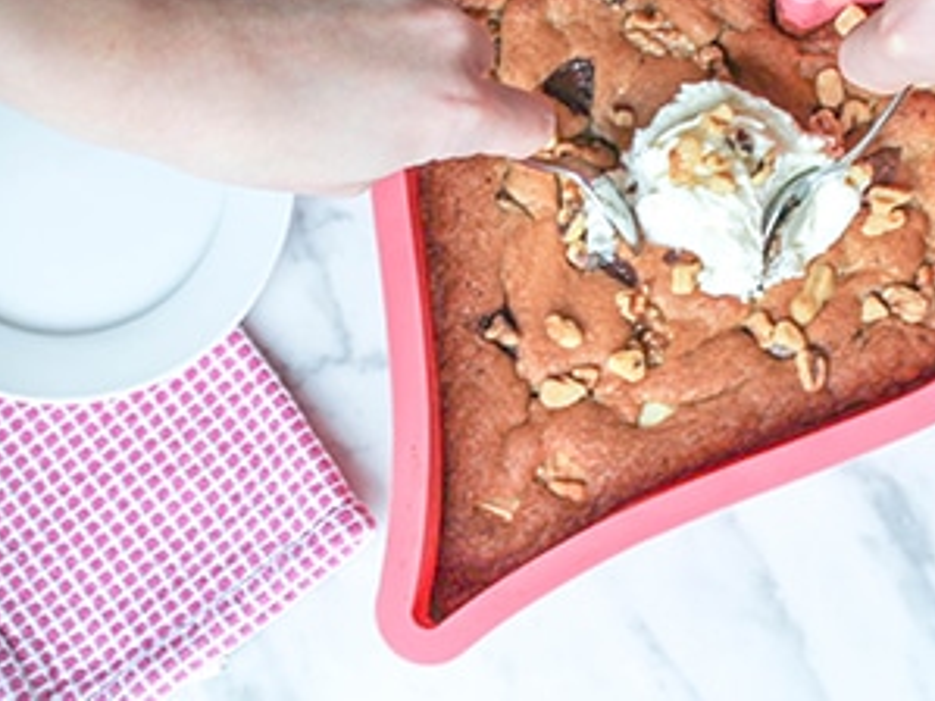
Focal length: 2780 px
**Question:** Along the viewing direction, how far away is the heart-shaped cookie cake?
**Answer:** 97.7 centimeters.

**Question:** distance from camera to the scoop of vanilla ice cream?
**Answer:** 94.5 centimeters.

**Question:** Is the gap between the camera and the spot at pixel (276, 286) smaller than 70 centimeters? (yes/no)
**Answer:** No.

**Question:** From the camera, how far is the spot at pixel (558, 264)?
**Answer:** 97.4 centimeters.

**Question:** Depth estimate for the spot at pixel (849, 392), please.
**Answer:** 97.2 centimeters.

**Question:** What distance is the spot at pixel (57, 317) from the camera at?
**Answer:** 100.2 centimeters.

